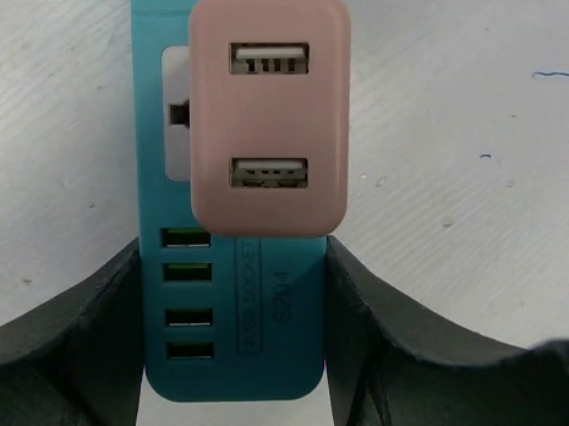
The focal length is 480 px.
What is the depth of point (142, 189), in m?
0.119
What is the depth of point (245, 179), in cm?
8.1
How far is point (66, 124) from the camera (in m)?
0.149
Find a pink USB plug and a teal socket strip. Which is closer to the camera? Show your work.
Pink USB plug: at (271, 49), depth ≈ 7.8 cm
Teal socket strip: at (231, 305), depth ≈ 12.3 cm
Compare the depths: 7.8 < 12.3
Closer to the camera: pink USB plug
